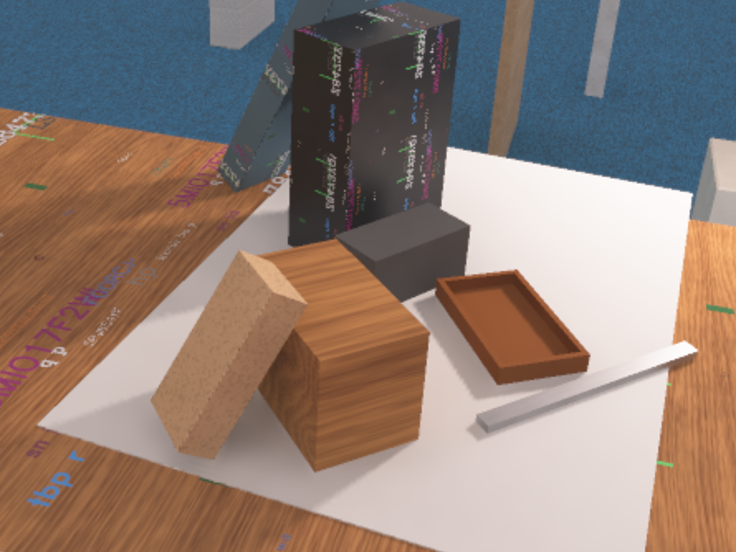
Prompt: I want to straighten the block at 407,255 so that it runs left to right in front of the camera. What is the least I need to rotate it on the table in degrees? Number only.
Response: 40

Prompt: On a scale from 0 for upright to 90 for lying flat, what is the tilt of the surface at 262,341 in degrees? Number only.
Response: 0

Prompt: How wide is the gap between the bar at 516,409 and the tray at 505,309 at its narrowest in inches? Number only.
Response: 0.3

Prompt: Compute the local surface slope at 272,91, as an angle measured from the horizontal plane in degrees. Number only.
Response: 90

